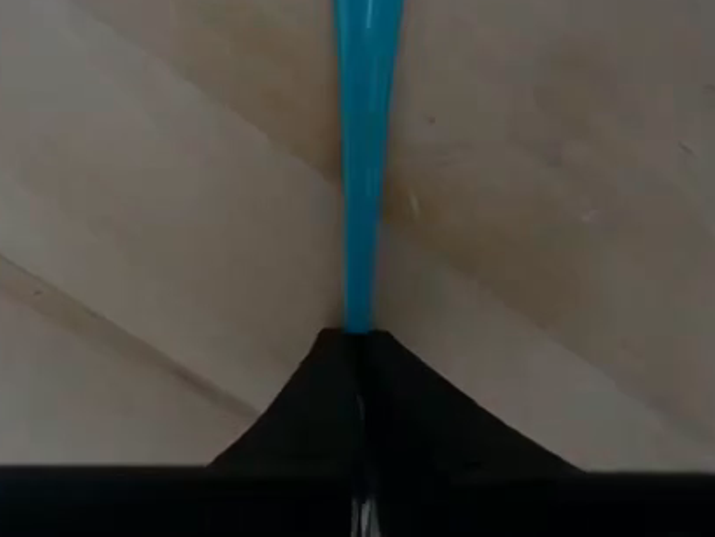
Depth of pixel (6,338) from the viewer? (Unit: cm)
Close to 9.8 cm.
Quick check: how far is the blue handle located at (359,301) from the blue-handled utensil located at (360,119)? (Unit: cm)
I'd say 3.2 cm.
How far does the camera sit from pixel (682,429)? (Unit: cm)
Roughly 12.2 cm.
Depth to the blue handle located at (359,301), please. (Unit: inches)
About 4.1 in from the camera.
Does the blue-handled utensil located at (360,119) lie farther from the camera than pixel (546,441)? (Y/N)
N.
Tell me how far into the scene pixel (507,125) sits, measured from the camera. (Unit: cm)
About 9.8 cm from the camera.
